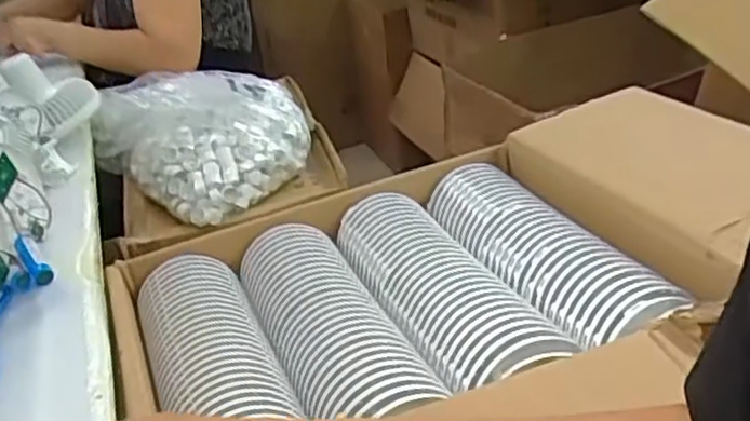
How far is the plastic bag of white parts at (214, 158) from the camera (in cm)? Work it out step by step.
Edge pixels: (94, 146), (311, 146)
Actual size ≈ 30.1 cm
Apparent size = 311 − 94 = 217 px
Focal length ≈ 770 px
Depth = focal length × actual size ÷ apparent size = 770 × 30.1 ÷ 217 = 106.8 cm
